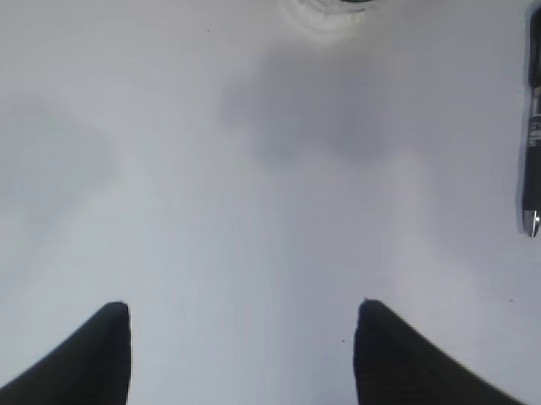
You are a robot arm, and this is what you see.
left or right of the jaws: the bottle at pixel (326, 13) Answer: Right
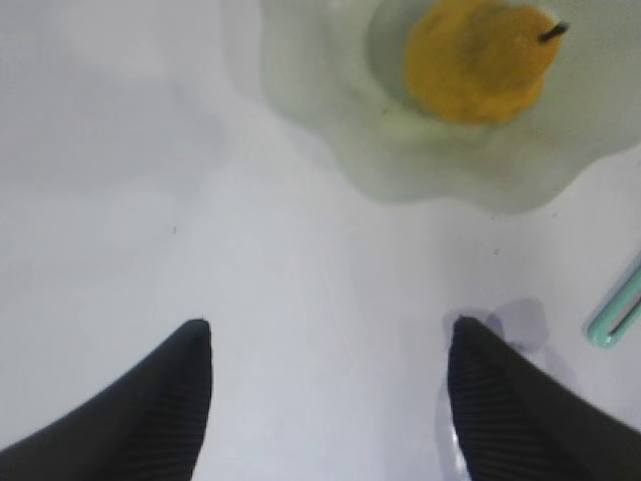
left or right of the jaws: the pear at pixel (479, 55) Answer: Right
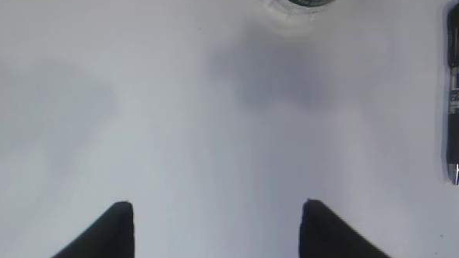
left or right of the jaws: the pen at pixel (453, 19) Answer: Right
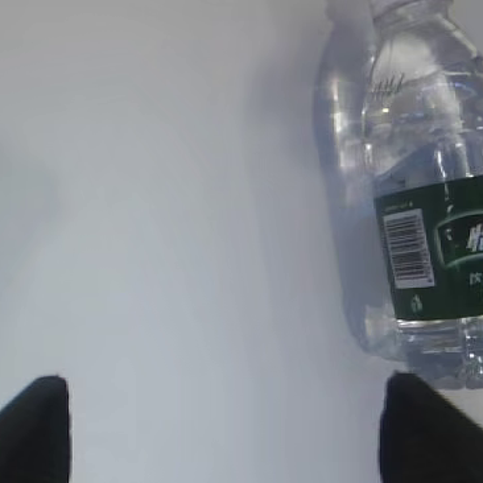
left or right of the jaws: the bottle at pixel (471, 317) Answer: Right
